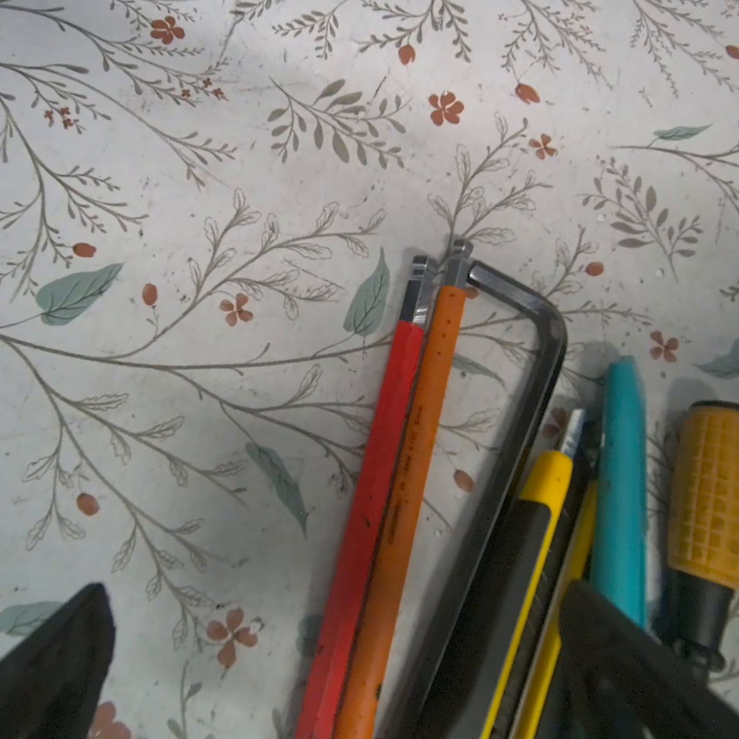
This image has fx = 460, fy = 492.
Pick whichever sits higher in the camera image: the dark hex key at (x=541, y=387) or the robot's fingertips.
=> The dark hex key at (x=541, y=387).
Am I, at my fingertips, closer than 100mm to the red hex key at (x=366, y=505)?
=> Yes.
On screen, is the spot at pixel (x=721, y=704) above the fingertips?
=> No.
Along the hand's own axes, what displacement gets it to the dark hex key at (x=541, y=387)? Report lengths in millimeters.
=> right by 78, up by 0, forward by 82
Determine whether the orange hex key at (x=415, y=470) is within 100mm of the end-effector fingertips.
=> Yes.
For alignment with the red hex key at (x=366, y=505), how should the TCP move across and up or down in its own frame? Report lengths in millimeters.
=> right by 12, down by 24
